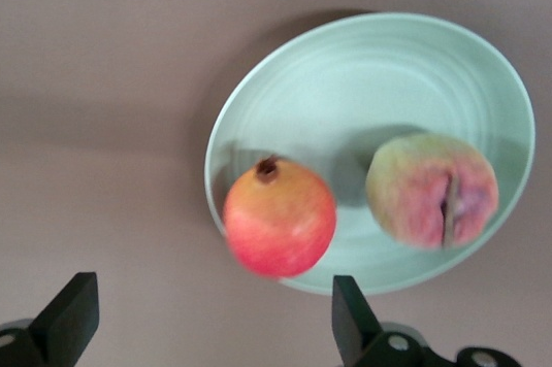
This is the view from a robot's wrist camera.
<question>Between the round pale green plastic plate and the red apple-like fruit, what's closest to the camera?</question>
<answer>Comparing the round pale green plastic plate and the red apple-like fruit, the smaller distance from the camera belongs to the red apple-like fruit.</answer>
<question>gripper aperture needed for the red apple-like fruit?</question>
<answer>A grasp on the red apple-like fruit requires a jaw opening of about 7.1 cm.</answer>
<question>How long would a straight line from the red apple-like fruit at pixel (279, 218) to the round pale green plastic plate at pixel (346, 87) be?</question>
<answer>The actual distance between the red apple-like fruit and the round pale green plastic plate is close to 10.4 cm.</answer>
